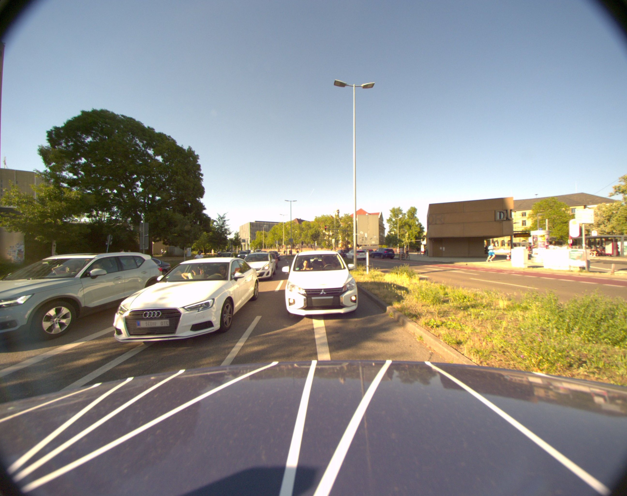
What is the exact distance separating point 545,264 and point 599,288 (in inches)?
284

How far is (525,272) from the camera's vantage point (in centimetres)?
1354

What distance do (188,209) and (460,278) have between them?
34.2 meters

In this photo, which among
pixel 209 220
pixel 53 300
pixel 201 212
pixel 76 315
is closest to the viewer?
pixel 53 300

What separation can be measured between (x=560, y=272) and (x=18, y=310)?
20065mm

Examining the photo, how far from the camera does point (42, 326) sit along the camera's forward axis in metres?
4.03

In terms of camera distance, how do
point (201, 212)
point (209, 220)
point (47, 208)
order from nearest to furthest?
point (47, 208) → point (201, 212) → point (209, 220)

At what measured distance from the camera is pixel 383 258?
104 ft

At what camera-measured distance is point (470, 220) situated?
2860cm

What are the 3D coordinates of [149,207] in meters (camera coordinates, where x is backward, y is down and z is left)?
(-26.60, -5.12, 20.01)

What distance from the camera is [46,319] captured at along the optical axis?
13.4 ft

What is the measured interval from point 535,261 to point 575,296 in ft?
51.7

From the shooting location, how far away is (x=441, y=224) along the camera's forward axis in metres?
30.1

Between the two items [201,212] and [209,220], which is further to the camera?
[209,220]

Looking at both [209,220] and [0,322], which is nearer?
[0,322]

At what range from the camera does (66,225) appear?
9.89 meters

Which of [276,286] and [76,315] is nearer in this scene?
[76,315]

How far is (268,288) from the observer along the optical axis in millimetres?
9817

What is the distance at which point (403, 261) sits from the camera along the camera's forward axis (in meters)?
26.8

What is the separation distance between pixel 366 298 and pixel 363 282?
8.98ft

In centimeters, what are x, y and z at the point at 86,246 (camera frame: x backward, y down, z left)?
(-2959, -47, 3061)

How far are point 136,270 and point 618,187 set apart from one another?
3876 inches

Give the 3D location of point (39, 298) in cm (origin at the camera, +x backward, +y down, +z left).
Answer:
(-405, 89, 508)
